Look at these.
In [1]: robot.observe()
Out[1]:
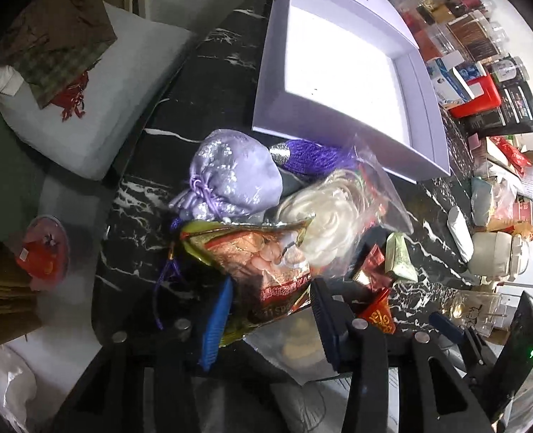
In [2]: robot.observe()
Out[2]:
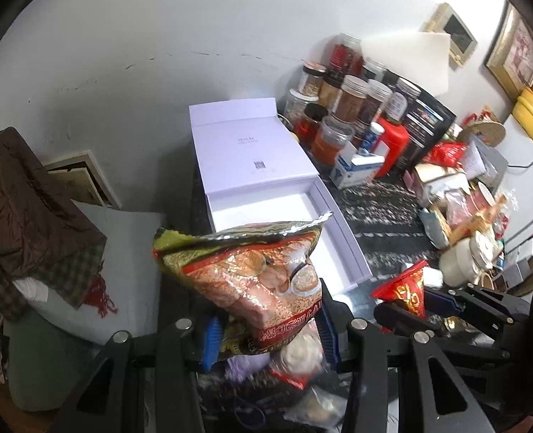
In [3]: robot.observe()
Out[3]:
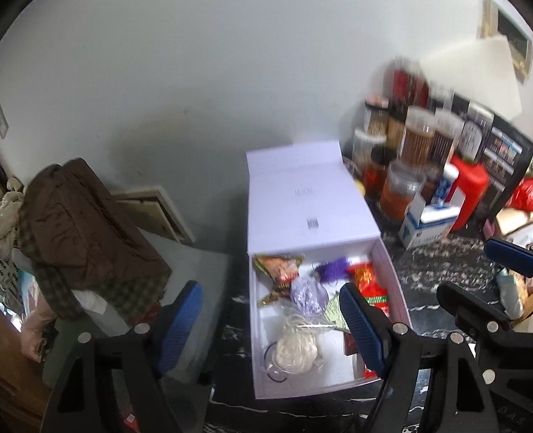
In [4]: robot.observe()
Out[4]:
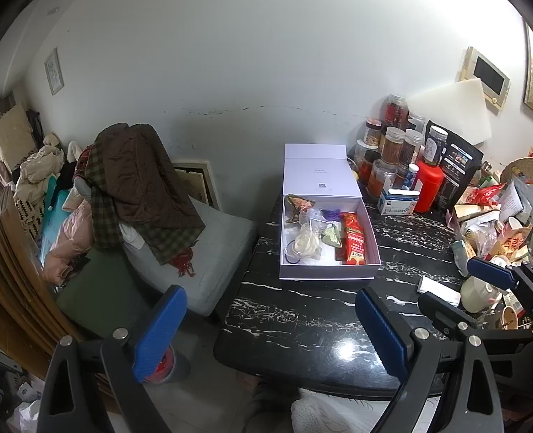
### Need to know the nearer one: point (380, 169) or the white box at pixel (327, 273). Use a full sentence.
Looking at point (380, 169) and the white box at pixel (327, 273), what sits nearer the lens is the white box at pixel (327, 273).

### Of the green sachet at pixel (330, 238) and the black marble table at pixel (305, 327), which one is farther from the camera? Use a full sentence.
Looking at the black marble table at pixel (305, 327) and the green sachet at pixel (330, 238), the one further back is the green sachet.

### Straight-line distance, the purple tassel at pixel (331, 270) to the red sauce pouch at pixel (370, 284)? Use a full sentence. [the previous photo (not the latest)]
The estimated distance from the red sauce pouch at pixel (370, 284) to the purple tassel at pixel (331, 270) is 7.2 centimeters.

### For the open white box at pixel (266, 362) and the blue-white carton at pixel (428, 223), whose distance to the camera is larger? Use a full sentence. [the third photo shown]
Of the pair the open white box at pixel (266, 362) and the blue-white carton at pixel (428, 223), the one farther out is the blue-white carton.

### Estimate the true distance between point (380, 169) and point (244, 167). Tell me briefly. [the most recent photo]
Going straight from point (380, 169) to point (244, 167) covers 62.4 centimeters.

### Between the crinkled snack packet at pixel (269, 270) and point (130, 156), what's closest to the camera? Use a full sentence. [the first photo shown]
When the crinkled snack packet at pixel (269, 270) and point (130, 156) are compared by distance to the camera, the closer is the crinkled snack packet at pixel (269, 270).

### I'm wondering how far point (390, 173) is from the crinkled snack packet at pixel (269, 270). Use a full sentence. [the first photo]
The straight-line distance between the crinkled snack packet at pixel (269, 270) and point (390, 173) is 19.2 centimeters.

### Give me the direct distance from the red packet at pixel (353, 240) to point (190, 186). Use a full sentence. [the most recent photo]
The estimated distance from point (190, 186) to the red packet at pixel (353, 240) is 92.6 centimeters.

